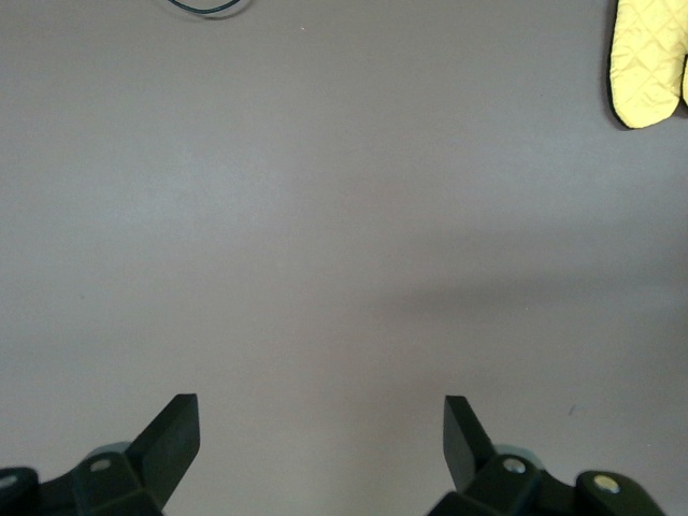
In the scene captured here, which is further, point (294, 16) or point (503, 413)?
point (503, 413)

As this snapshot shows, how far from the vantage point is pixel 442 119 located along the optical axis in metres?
0.578

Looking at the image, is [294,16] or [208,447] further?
[208,447]

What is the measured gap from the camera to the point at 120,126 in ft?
1.863

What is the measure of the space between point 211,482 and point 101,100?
1.893 feet

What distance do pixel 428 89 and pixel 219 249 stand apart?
1.205ft

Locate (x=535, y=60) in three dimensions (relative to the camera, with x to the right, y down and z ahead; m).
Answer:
(0.261, -0.280, 0.572)

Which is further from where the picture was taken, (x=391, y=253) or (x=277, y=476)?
(x=277, y=476)

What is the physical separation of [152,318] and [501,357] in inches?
20.39

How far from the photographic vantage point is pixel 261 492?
639 mm

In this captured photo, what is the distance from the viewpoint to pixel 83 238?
585 mm

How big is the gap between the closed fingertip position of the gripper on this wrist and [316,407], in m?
0.487

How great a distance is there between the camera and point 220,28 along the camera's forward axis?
0.557m

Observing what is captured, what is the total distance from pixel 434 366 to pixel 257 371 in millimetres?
263

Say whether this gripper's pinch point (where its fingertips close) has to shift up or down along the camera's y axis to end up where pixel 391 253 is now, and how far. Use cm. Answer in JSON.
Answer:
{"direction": "up", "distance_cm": 7.6}

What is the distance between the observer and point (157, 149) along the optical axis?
0.573 meters

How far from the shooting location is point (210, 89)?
1.855 feet

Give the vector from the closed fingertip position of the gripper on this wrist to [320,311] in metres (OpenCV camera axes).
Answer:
(-0.028, 0.008, 0.441)

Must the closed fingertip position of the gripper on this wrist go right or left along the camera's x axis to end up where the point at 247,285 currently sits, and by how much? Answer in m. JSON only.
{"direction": "left", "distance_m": 0.133}

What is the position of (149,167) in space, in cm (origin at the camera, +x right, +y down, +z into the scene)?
(-27.4, -13.3, 57.6)

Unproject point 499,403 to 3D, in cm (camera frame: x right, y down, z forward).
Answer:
(23.1, 21.5, 63.1)

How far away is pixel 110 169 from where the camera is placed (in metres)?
0.574

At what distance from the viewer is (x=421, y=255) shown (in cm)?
59.9

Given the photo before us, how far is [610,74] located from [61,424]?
0.937 meters

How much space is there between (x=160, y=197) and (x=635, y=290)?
0.705 m
